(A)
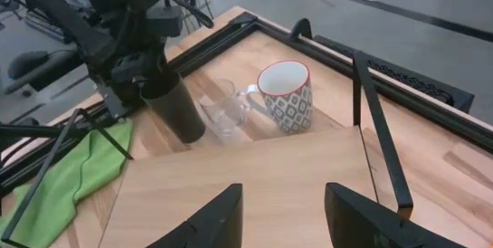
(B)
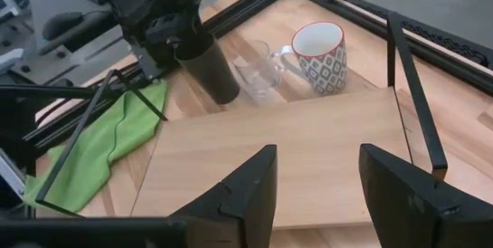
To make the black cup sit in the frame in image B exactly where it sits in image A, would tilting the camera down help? no
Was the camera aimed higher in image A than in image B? yes
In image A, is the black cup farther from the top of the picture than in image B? yes
